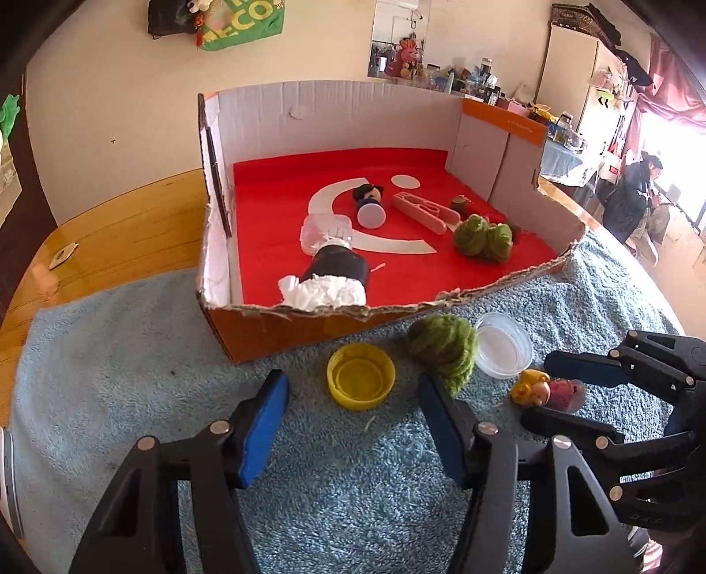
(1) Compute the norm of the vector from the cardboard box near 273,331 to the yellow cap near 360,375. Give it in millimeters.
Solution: 46 mm.
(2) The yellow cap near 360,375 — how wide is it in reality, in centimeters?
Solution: 3.1 cm.
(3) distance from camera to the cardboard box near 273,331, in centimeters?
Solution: 10.4 cm.
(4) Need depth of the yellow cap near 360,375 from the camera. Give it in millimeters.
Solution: 124 mm.
